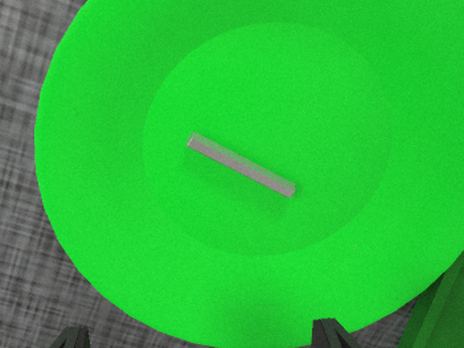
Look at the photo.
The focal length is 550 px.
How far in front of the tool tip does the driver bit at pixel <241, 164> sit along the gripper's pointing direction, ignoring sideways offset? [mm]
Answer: 94 millimetres.
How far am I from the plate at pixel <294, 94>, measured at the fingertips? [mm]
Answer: 119 millimetres.
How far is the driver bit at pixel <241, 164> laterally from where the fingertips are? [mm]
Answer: Right: 20 millimetres.
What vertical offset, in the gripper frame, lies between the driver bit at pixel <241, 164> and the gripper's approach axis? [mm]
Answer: Up: 17 millimetres.
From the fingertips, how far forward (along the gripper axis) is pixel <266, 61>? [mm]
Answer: 101 millimetres.
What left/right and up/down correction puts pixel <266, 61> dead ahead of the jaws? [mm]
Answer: Right: 29 millimetres / up: 61 millimetres.
